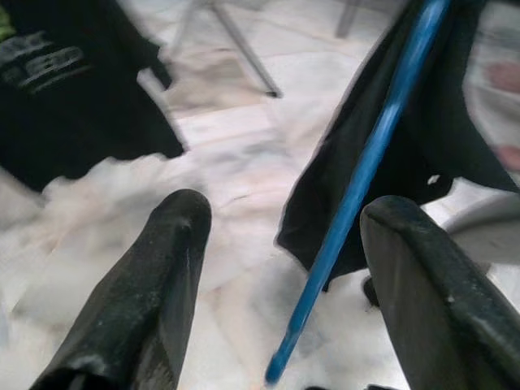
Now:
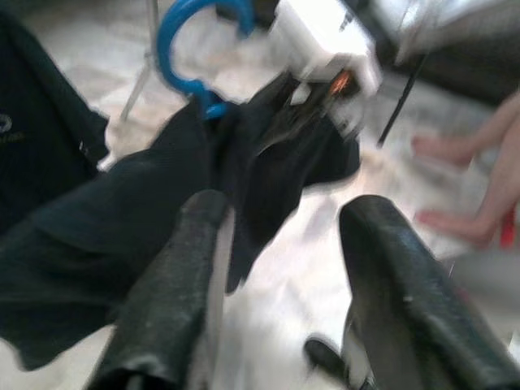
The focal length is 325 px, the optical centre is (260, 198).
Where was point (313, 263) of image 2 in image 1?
hidden
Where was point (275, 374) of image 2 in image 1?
[334, 310]
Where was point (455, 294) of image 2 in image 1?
on the gripper
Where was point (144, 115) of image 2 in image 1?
[191, 58]
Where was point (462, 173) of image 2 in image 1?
out of view
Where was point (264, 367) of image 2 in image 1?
[323, 303]
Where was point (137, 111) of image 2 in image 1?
[184, 54]
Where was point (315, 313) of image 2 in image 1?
hidden
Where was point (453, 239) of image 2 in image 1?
out of view
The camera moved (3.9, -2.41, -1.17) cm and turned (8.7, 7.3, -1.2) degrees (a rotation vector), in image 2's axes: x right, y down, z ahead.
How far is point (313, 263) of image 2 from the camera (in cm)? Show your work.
Same point in image 1: hidden, so can't triangulate
Estimated depth ~ 91.3 cm
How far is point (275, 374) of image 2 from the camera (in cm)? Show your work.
Same point in image 1: (334, 310)
Lens distortion: small
Corrected for the turn = (334, 310) rotated by (-8.7, -7.3, 1.2) degrees = (292, 367)
Shift in x = 292 - 275 = 17 px
Pixels from centre = 292 - 260 = 32 px
Depth = (focal length * move right - pixels from centre * move ahead) / shift = (325 * 3.9 - 32 * (-1.17)) / 17 = (1267.5 - (-37.44)) / 17 = 1304.94 / 17 = 76.8 cm
